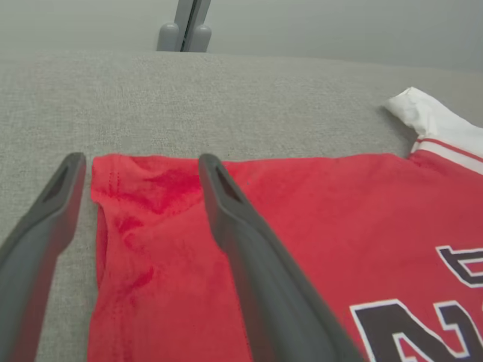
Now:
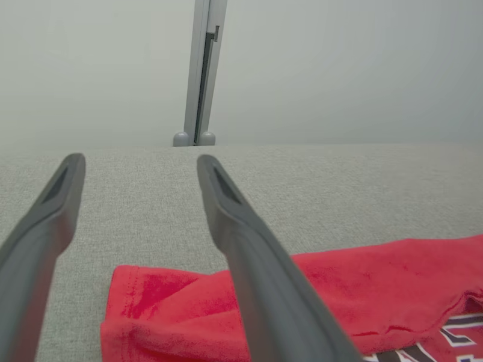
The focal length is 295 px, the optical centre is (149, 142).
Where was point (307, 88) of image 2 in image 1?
out of view
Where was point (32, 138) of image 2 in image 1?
out of view
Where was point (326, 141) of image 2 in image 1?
[336, 49]
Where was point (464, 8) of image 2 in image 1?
out of view
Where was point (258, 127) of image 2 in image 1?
[265, 25]
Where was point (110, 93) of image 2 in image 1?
out of view
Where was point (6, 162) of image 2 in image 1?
out of view
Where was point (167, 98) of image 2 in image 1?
out of view
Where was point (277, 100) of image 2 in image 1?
out of view
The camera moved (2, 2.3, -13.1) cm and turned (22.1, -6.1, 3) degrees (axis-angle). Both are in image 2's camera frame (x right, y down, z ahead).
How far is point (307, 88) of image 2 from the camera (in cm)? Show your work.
Match in image 1: out of view, so can't triangulate
Estimated depth ≈ 72.0 cm
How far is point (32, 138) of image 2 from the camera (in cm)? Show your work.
Match in image 1: out of view, so can't triangulate
Estimated depth ≈ 75.6 cm
